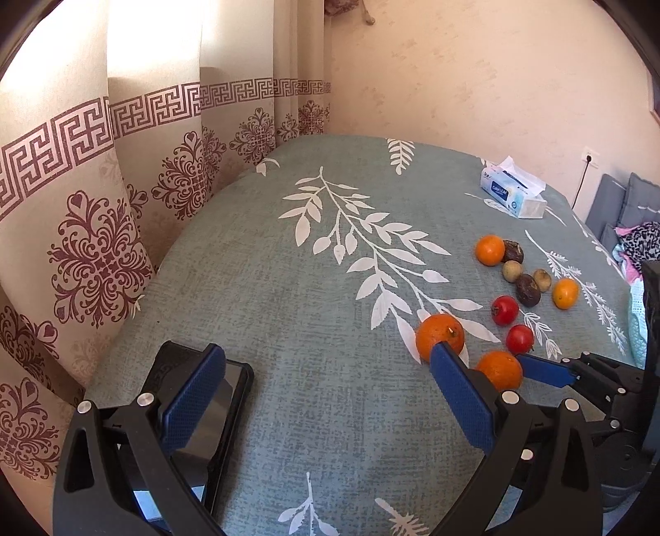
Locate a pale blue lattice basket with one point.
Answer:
(635, 317)

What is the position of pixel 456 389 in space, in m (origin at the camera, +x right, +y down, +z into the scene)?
(0.050, 0.045, 0.082)

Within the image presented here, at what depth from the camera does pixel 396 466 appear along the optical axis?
0.119 meters

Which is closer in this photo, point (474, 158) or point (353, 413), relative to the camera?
point (353, 413)

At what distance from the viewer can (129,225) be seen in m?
0.184

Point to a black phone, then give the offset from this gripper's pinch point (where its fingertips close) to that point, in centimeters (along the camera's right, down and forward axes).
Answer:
[215, 429], offset (-6.7, 6.0, -1.0)

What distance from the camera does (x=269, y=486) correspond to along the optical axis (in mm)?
107

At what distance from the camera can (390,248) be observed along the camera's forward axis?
0.912ft

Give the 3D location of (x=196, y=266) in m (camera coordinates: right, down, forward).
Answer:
(-0.124, -0.005, 0.221)

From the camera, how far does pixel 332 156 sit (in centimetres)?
47.3

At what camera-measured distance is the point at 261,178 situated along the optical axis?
0.381 meters

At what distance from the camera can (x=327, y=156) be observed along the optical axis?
1.548 feet

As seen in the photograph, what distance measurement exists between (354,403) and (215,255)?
187mm

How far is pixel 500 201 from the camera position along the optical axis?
38.5 cm

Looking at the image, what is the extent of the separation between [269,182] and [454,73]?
41.68 inches

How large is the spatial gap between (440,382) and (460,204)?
35.2 centimetres

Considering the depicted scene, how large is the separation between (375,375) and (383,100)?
3.769 feet

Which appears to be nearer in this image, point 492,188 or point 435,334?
point 435,334

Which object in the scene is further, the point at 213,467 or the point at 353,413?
the point at 353,413
